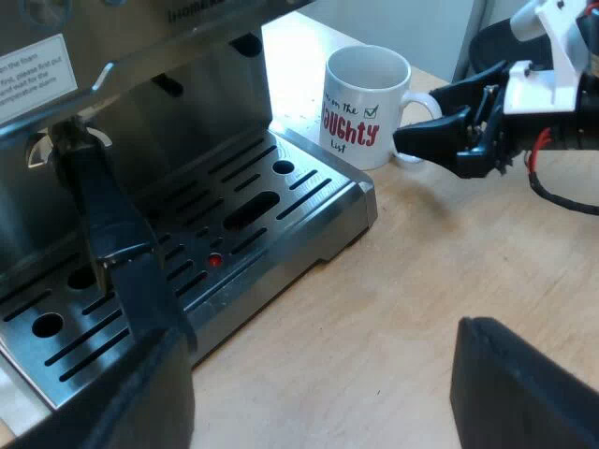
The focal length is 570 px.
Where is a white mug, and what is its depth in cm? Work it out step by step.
Position in the image: (367, 95)
Edge pixels: (376, 167), (387, 49)
Span in pixels = sqrt((387 - 376)**2 + (167 - 49)**2) = 119 px
True span ~ 11.5 cm
Depth = focal length * true span / span in pixels = 570 * 11.5 / 119 = 55.1 cm
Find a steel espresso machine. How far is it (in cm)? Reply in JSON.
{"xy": [163, 210], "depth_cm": 44.0}
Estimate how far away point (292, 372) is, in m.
0.41
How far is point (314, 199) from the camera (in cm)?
45.7
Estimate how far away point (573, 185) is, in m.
0.57
